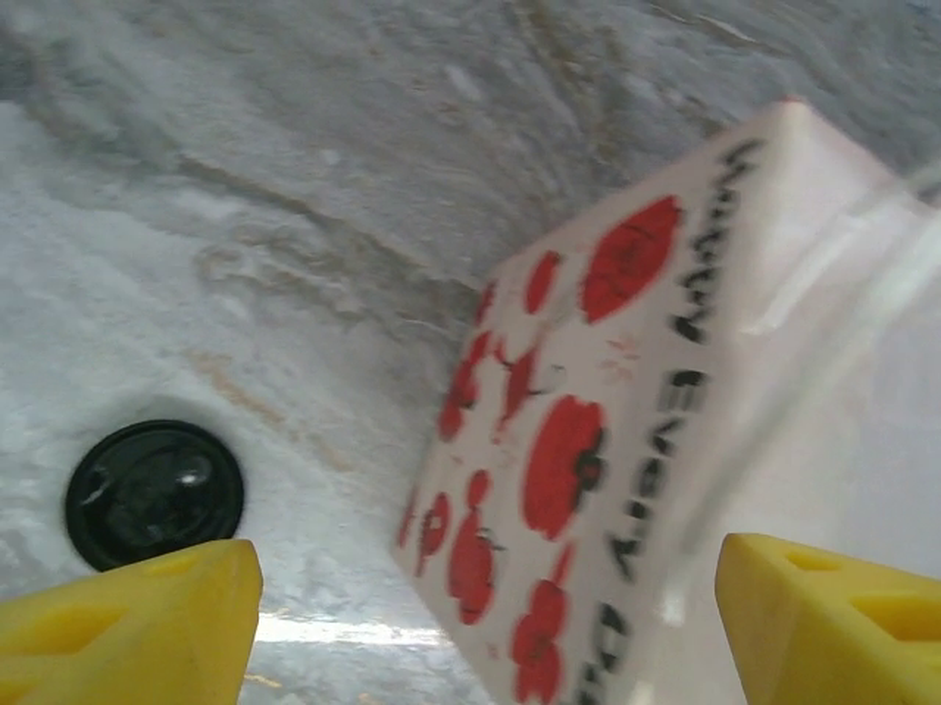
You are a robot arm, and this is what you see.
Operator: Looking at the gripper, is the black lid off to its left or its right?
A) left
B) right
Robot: A
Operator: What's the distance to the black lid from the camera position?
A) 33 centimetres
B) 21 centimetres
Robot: A
